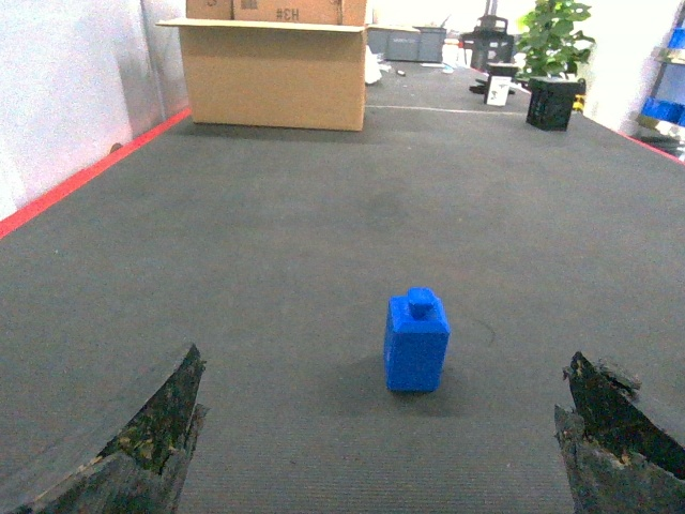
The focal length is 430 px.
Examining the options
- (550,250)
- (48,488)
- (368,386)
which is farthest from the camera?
(550,250)

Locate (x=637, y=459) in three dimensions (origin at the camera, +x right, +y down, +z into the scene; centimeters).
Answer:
(5.0, 3.4, 7.6)

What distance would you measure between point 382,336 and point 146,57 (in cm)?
103.1

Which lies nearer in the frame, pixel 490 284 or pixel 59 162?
pixel 490 284

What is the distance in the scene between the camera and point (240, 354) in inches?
16.09

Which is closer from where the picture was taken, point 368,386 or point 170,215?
point 368,386

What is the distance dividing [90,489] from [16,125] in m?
0.818

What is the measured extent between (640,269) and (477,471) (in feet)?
1.391

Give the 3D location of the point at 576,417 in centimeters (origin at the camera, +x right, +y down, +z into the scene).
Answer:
(4.9, 3.2, 9.3)

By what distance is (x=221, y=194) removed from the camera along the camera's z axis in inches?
29.46

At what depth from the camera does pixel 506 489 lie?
12.05 inches

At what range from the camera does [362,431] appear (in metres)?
0.342

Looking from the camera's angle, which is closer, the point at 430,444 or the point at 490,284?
the point at 430,444

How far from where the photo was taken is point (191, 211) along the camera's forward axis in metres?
0.686

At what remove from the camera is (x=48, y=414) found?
34.3 cm

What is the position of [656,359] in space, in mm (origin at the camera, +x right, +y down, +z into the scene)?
(302, 90, 426)

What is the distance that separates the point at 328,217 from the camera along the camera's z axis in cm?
68.3

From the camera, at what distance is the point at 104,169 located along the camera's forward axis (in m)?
0.836

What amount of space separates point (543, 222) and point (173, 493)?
719mm

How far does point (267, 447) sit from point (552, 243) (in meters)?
0.505

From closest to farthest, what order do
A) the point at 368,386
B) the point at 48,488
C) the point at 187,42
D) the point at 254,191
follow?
the point at 48,488 < the point at 368,386 < the point at 254,191 < the point at 187,42

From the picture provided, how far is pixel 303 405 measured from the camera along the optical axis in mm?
361

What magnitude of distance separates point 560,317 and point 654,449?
1.462 feet
